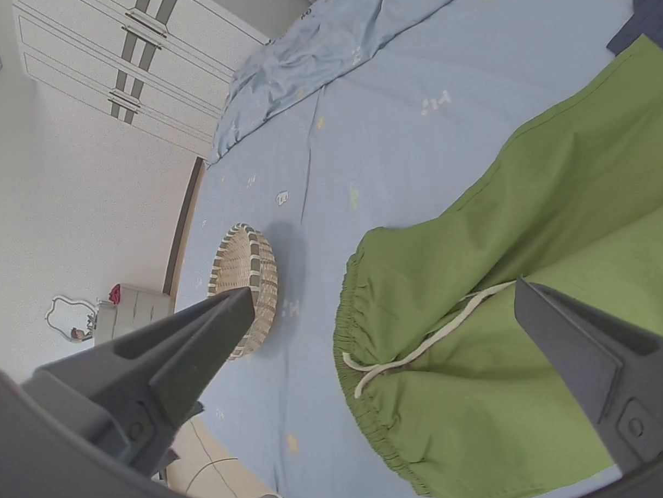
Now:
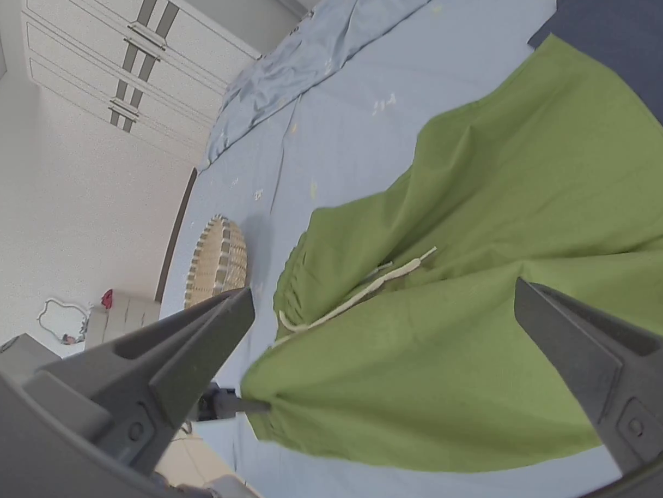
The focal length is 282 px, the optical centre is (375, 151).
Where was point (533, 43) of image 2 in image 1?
[613, 48]
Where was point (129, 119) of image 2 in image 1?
[131, 110]
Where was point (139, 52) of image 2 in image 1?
[139, 40]
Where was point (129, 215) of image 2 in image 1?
[134, 209]
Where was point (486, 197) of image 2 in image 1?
[579, 220]
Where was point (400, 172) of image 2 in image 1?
[468, 184]
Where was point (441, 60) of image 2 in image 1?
[504, 55]
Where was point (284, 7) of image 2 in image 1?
out of view
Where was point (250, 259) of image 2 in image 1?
[281, 274]
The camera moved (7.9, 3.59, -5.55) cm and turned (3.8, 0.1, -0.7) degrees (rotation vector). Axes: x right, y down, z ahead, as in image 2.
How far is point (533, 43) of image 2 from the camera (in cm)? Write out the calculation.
Match in image 1: (613, 48)
Lens distortion: too large to triangulate
Depth ≈ 31.9 cm
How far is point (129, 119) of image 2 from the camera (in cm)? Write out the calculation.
Match in image 1: (131, 110)
Lens distortion: too large to triangulate
Depth ≈ 168.5 cm
